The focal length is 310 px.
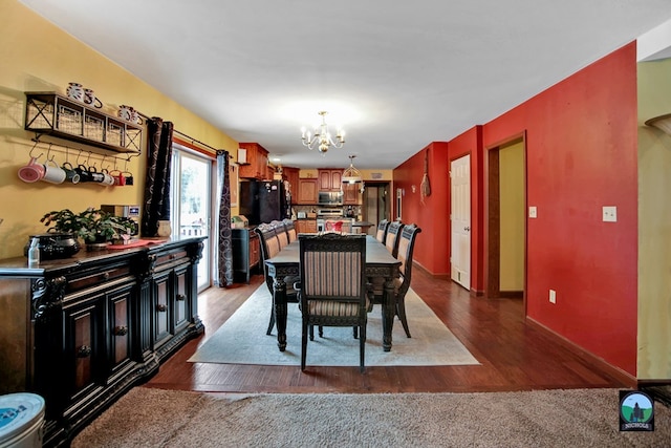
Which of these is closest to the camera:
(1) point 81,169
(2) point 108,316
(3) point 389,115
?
(2) point 108,316

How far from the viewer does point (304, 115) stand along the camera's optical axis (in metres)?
3.90

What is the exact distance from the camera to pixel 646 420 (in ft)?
5.35

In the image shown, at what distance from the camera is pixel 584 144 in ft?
8.36

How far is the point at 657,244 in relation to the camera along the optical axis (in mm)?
2080

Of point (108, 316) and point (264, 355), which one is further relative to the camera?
point (264, 355)

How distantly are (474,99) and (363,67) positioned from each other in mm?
1439

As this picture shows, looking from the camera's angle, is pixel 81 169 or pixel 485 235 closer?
pixel 81 169

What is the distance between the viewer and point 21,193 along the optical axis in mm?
1836

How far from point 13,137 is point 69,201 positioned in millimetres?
492

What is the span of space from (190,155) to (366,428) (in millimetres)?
3843

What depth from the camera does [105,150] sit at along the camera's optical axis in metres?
2.47

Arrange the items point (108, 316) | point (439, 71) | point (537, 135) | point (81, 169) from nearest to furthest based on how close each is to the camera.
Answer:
point (108, 316) → point (81, 169) → point (439, 71) → point (537, 135)

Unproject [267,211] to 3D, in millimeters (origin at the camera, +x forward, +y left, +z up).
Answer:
(6195, 1332, 248)

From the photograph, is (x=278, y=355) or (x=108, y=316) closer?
(x=108, y=316)

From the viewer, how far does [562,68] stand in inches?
101

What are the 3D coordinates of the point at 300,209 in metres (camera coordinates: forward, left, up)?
(9.08, 1.01, 0.42)

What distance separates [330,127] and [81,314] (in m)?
3.64

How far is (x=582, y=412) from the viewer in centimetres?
180

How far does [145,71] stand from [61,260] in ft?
6.14

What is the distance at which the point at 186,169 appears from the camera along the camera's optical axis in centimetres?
417

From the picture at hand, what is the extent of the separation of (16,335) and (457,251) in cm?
498

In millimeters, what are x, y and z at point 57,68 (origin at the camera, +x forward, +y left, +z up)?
(2051, 1815, 1012)
